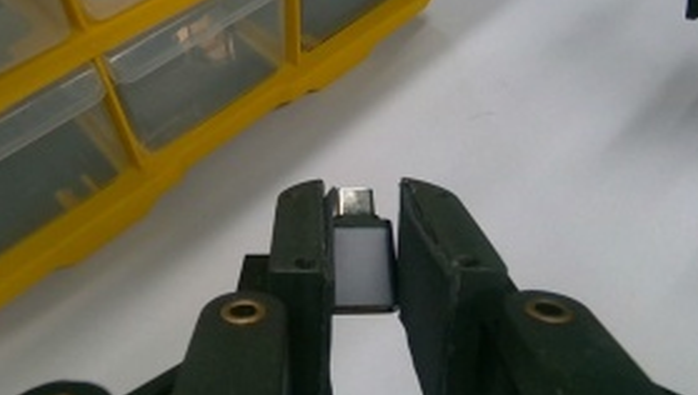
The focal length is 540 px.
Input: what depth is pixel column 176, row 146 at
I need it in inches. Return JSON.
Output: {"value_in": 12.0}
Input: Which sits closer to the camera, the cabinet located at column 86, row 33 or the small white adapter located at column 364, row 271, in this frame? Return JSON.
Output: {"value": "small white adapter"}
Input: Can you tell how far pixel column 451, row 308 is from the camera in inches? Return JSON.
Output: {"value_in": 3.0}
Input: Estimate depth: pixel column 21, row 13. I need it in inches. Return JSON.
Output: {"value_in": 7.5}
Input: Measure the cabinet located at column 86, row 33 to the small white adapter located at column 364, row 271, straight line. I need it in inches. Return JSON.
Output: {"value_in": 7.2}
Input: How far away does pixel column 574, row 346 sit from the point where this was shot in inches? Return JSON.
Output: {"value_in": 2.6}
